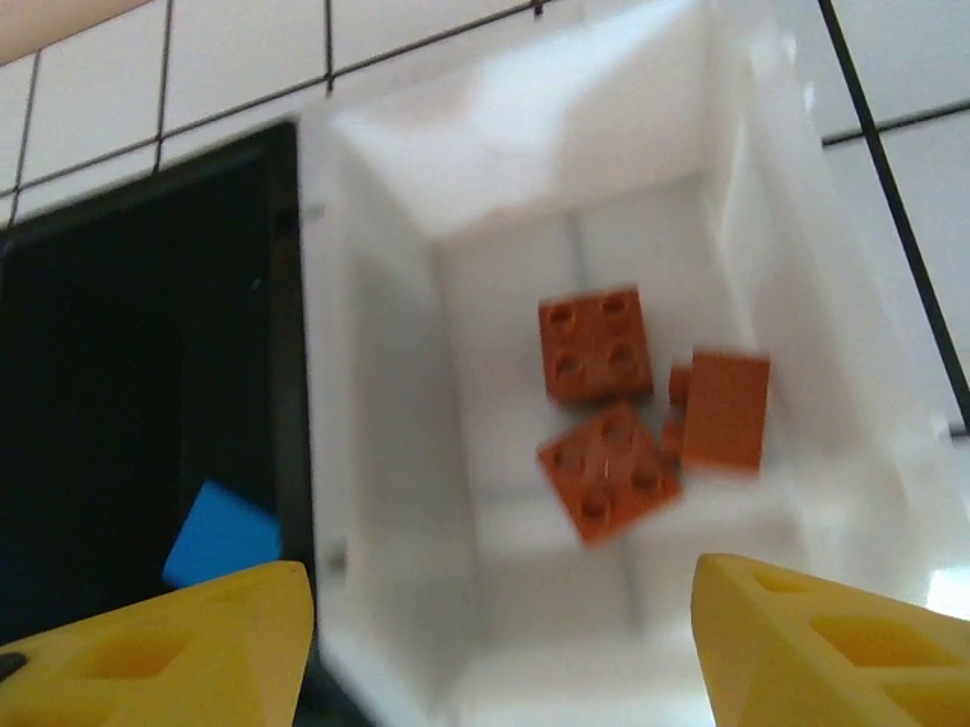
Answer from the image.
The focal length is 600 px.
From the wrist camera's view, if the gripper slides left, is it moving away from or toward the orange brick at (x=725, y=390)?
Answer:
away from
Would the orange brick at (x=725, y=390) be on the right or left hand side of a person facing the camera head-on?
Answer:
left
